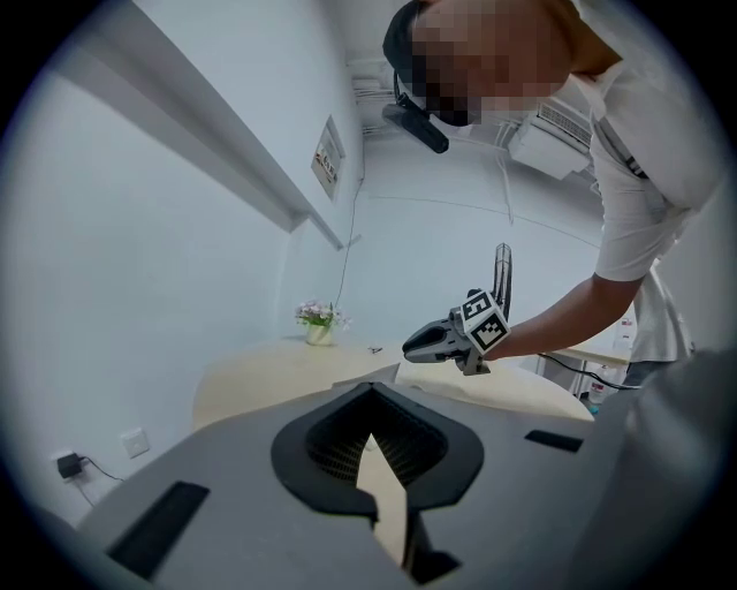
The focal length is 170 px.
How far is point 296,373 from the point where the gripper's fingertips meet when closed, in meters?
0.34

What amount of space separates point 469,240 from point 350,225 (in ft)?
4.26

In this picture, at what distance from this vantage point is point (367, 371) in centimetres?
43.9

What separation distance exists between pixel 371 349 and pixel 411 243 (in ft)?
4.50

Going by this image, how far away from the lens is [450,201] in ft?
5.65

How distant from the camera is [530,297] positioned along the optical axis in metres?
1.58

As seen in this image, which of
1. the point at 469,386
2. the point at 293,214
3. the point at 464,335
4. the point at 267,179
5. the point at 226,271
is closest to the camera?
the point at 464,335

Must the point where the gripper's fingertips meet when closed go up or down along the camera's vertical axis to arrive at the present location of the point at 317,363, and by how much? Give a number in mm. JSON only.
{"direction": "down", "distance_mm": 140}

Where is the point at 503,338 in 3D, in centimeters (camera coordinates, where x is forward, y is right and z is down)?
(25.5, 23.3, 7.6)

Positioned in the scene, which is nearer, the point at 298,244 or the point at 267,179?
the point at 267,179

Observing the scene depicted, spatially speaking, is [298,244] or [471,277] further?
[471,277]

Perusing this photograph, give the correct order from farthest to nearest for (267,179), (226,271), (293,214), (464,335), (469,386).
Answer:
(293,214), (267,179), (226,271), (469,386), (464,335)

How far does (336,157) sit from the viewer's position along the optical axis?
1.32m

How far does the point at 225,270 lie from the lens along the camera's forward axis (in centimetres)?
61.5

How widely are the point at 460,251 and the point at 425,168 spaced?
1.09 metres

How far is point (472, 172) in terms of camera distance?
1.70m

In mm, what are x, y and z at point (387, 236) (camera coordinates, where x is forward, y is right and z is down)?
(1771, 187, -610)

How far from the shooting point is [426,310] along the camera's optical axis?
1702 millimetres

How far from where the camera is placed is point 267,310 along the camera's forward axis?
942 millimetres

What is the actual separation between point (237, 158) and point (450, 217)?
6.237 feet

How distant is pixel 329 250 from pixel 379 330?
0.93 meters

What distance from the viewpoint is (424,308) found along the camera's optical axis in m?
1.71

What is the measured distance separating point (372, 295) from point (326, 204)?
3.120 feet

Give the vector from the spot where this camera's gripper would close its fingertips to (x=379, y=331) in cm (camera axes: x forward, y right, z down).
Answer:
(162.9, 9.1, 31.9)

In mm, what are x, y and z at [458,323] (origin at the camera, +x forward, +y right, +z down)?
(316, 174, 56)

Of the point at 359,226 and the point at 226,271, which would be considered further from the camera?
the point at 359,226

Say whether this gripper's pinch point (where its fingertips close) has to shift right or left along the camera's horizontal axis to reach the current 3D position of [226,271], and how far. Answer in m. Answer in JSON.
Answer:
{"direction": "left", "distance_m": 0.623}
